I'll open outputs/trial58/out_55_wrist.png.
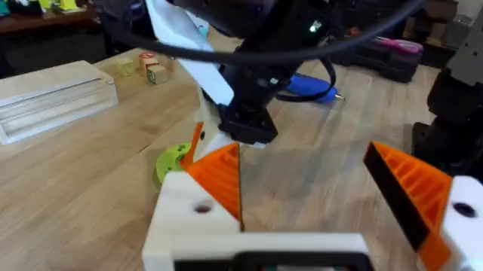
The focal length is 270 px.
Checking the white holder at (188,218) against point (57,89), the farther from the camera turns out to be point (57,89).
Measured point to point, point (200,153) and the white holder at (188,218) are 17.1 cm apart.
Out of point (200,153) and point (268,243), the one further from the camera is point (200,153).
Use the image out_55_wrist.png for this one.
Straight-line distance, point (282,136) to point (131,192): 25.9 cm.
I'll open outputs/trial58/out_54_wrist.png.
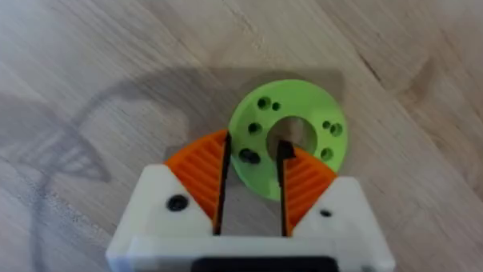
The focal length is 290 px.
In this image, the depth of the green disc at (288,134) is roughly 21.8 cm.
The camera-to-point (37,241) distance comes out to 20.9 cm.
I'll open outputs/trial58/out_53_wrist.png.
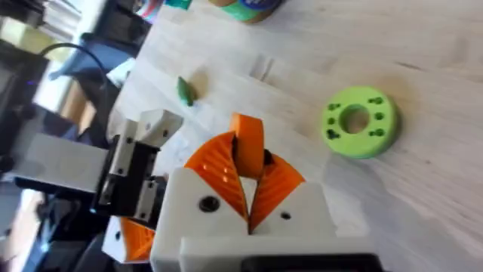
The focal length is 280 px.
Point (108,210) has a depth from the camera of 33.4 cm.
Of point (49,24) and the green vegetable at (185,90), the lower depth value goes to the green vegetable at (185,90).
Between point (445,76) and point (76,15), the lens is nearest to point (445,76).
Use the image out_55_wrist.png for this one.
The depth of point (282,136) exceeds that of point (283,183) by 8.7 cm.
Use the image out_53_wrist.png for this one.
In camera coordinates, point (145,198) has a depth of 36.0 cm.
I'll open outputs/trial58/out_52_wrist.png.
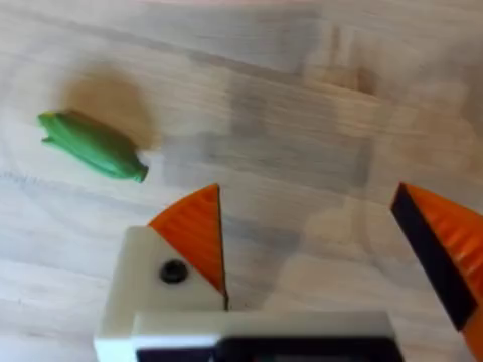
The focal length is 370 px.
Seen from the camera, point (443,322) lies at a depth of 40.1 cm.
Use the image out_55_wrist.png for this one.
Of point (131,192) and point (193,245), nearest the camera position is point (193,245).
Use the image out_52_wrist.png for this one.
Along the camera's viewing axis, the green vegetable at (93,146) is 28.1 cm out.
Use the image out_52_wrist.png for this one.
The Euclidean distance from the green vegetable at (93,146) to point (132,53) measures 8.3 cm.
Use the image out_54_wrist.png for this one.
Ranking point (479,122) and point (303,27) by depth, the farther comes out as point (479,122).
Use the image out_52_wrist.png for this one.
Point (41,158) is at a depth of 31.0 cm.
